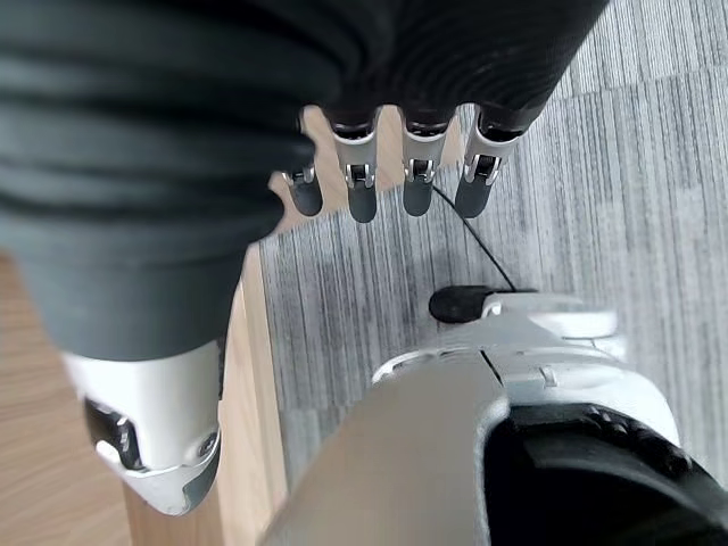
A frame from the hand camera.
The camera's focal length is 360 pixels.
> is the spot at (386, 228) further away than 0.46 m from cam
Yes
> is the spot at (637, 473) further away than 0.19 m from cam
No
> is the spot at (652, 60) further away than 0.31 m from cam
Yes
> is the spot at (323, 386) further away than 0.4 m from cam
Yes
